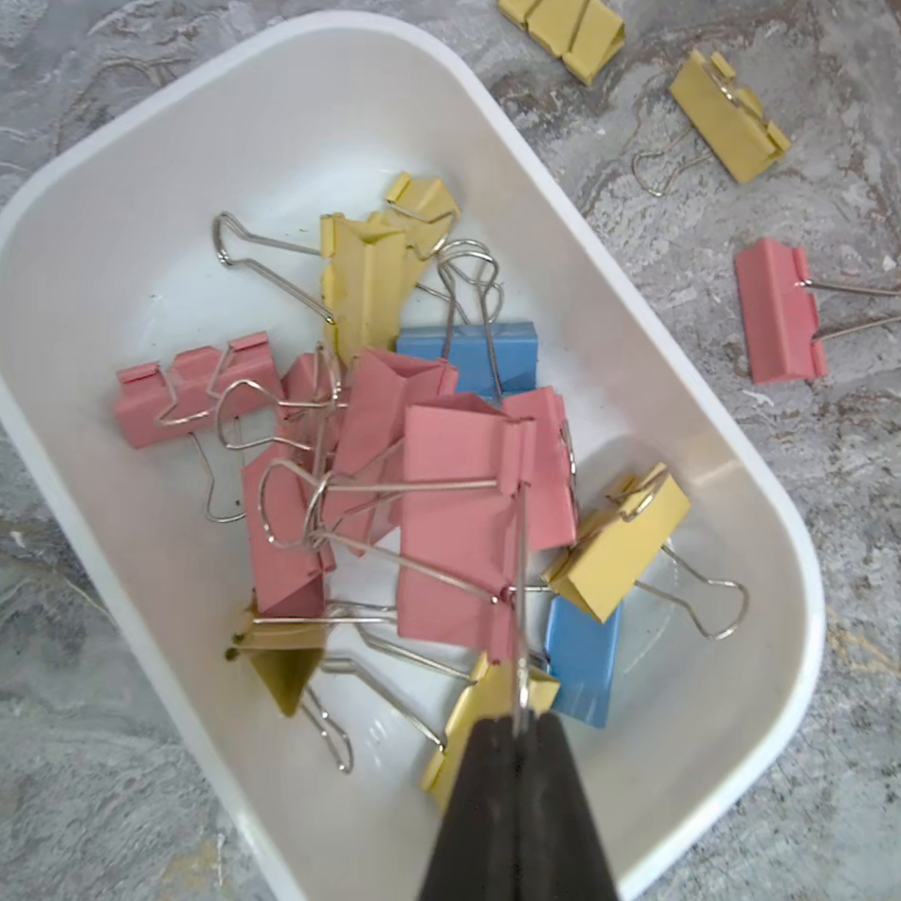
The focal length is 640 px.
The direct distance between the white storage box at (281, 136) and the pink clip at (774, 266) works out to 185 mm.
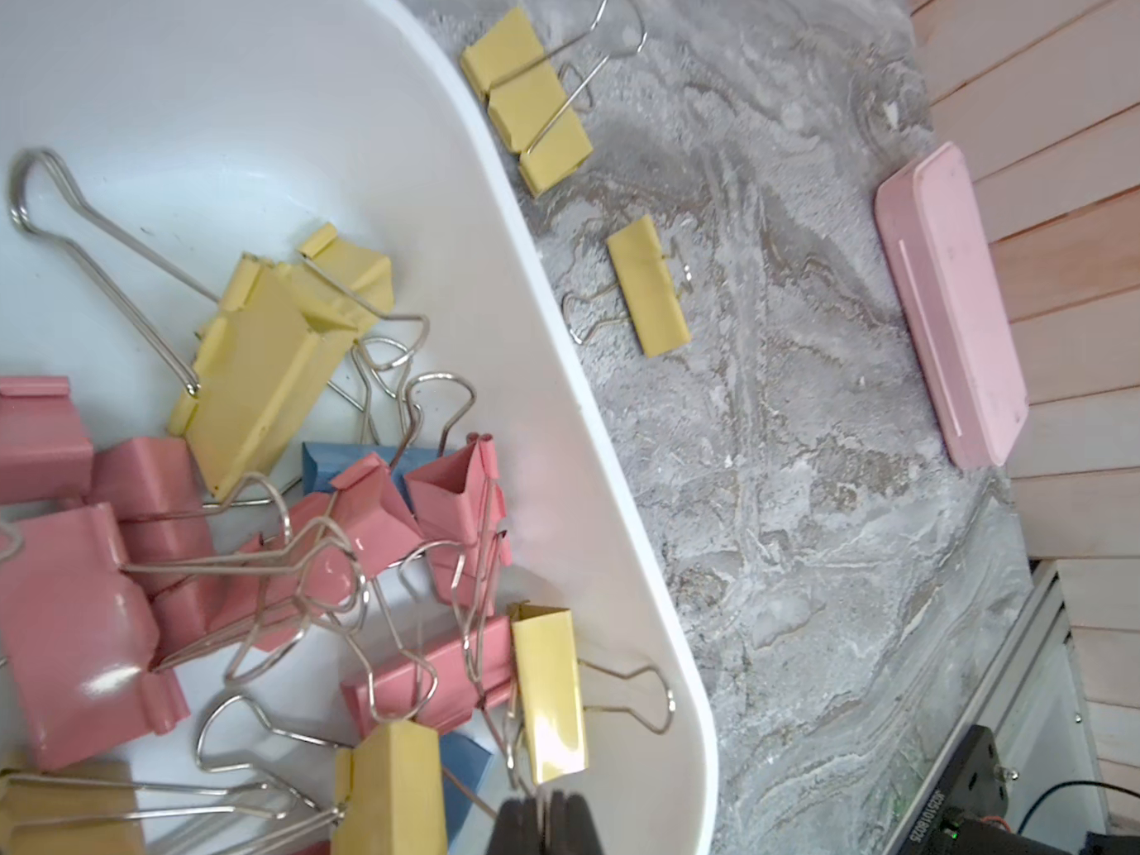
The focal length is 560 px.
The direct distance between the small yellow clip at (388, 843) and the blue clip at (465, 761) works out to 47 mm.
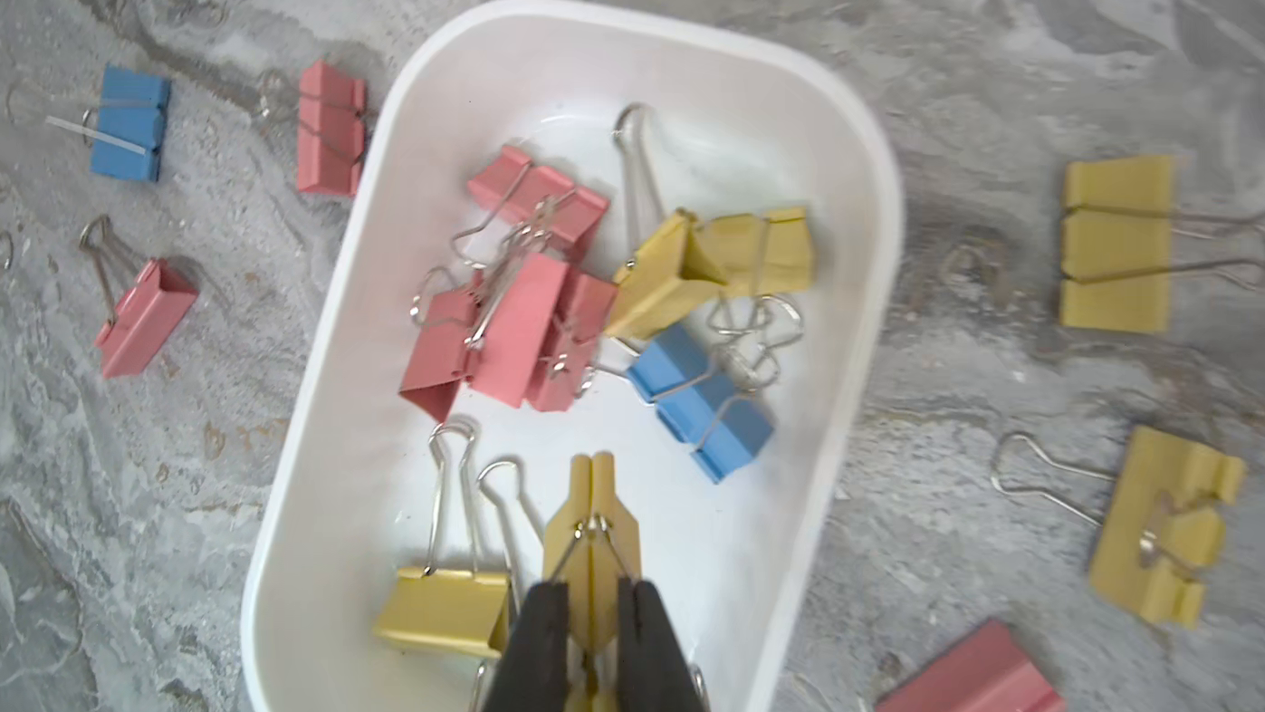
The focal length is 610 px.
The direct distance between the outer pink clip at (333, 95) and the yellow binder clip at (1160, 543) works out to 327 mm.
